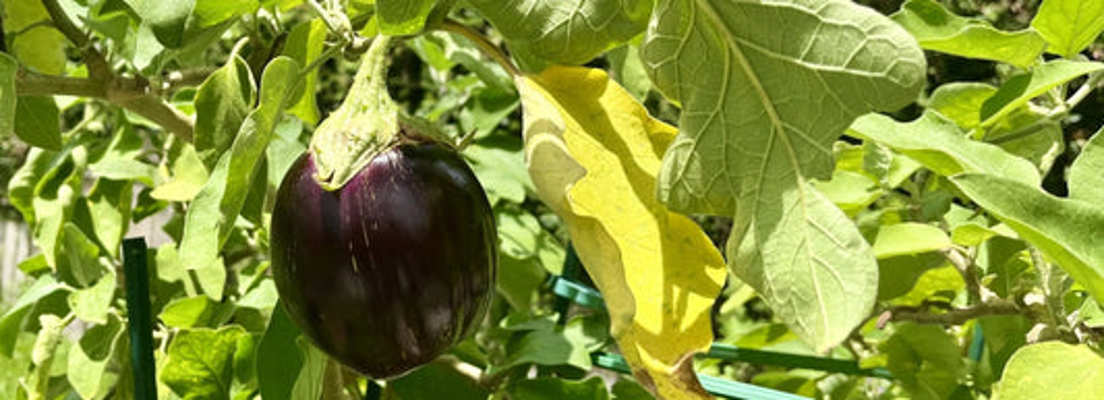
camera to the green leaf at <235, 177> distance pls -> about 90.8 centimeters
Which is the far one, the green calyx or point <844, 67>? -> the green calyx
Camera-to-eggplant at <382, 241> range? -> about 94.8 centimeters
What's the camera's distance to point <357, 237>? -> about 94.9 centimeters
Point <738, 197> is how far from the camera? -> about 85.7 centimeters
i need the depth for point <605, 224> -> about 94.1 centimeters
